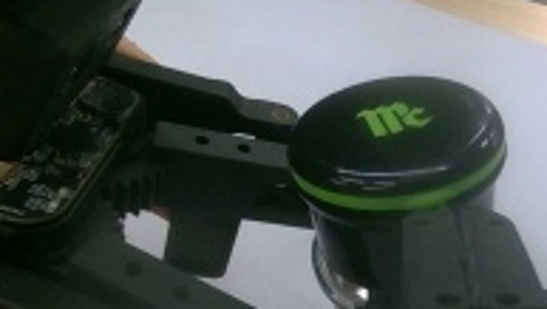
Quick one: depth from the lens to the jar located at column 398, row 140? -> roughly 4.5 inches
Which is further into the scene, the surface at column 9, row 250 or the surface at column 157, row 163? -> the surface at column 157, row 163
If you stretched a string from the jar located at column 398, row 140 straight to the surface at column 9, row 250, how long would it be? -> roughly 2.6 inches
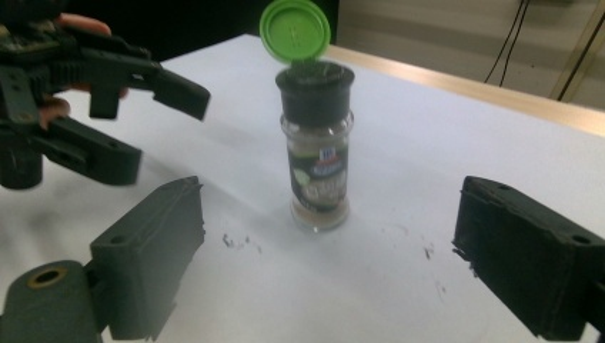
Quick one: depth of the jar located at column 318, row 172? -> roughly 7.2 inches
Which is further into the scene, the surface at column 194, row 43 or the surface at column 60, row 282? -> the surface at column 194, row 43
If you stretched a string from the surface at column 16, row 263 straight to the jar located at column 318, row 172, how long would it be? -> roughly 8.1 inches
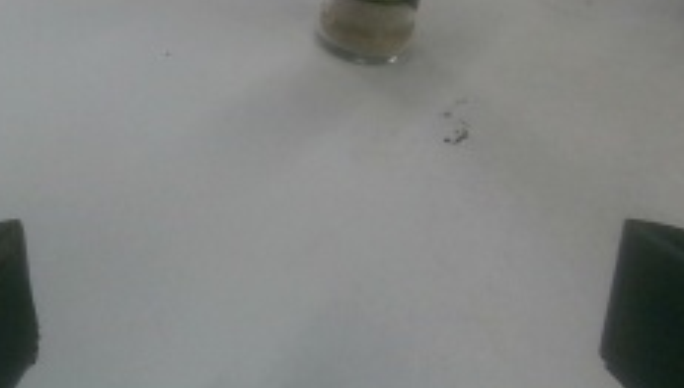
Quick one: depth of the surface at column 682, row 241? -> roughly 3.5 inches
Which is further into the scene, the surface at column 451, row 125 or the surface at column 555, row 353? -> the surface at column 451, row 125
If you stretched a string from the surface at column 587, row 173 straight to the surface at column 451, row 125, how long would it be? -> roughly 1.9 inches
